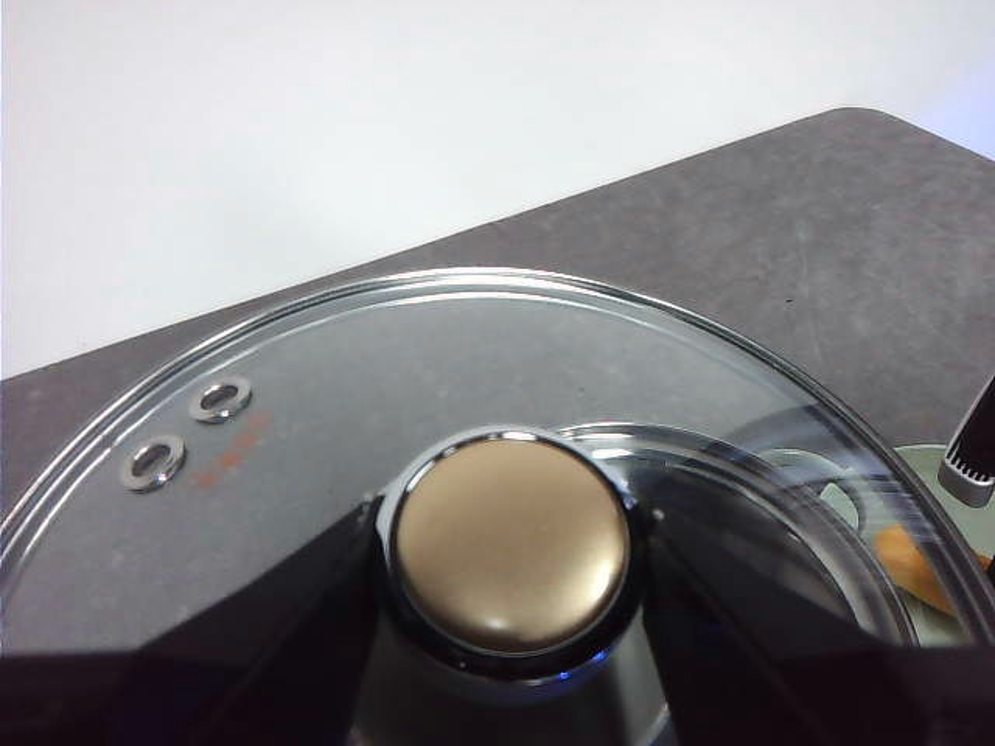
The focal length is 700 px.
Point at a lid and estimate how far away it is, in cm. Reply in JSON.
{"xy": [285, 420], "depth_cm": 18.5}
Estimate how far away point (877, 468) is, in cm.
17.8
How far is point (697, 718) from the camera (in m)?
0.095
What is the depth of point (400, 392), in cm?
19.1
